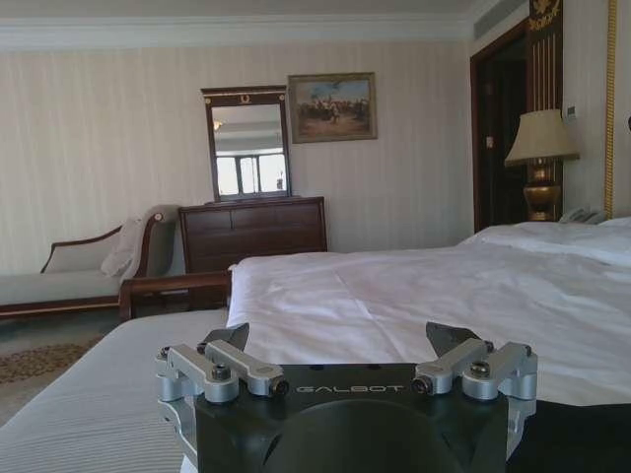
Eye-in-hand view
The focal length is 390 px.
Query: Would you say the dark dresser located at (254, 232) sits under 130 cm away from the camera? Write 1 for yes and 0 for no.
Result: 0
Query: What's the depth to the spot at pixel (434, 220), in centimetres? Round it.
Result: 381
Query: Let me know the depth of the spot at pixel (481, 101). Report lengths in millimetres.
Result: 3627
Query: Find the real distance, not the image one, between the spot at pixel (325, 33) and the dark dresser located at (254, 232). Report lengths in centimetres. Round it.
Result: 195
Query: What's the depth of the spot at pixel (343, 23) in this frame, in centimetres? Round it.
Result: 350
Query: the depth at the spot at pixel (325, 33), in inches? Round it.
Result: 138
